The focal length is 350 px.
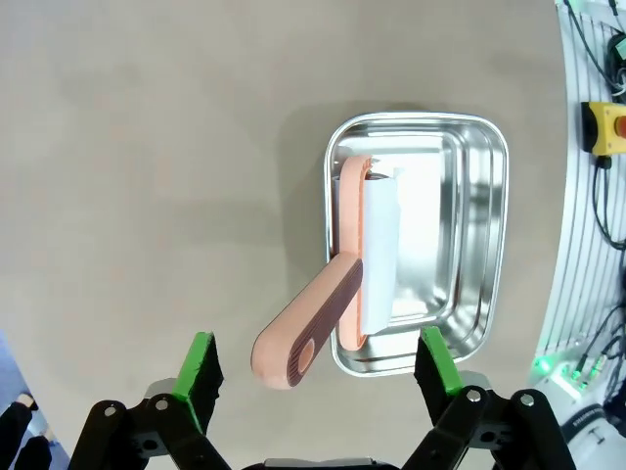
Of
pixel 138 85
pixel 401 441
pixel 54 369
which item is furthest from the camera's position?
pixel 401 441

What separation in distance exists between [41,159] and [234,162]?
0.561 feet

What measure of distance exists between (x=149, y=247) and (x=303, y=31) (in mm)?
202

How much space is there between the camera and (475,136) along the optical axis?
22.4cm

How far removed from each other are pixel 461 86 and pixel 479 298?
0.168 metres

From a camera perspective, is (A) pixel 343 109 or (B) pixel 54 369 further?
(B) pixel 54 369

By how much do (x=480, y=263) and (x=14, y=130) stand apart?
408 mm

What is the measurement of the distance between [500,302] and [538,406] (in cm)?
25.2

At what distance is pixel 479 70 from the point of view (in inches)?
9.61

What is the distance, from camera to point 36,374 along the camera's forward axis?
0.289 meters

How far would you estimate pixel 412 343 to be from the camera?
0.927 feet

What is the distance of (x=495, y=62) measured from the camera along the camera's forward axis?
24.2cm

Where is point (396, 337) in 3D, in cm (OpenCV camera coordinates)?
(7.2, 8.3, 29.0)

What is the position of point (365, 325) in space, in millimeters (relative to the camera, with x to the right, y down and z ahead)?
(37, 60, 243)

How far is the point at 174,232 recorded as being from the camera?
261mm

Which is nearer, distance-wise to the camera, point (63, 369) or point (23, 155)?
point (23, 155)

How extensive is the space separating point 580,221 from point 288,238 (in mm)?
491

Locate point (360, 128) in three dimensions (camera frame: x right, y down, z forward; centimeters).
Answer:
(3.4, -7.7, 23.7)

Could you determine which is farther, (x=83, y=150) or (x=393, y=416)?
(x=393, y=416)

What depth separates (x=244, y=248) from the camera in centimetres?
27.0

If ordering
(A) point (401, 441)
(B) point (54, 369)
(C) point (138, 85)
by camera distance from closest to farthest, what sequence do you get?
(C) point (138, 85) → (B) point (54, 369) → (A) point (401, 441)

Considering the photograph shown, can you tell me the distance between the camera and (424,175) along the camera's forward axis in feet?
0.873

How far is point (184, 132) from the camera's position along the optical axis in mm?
241
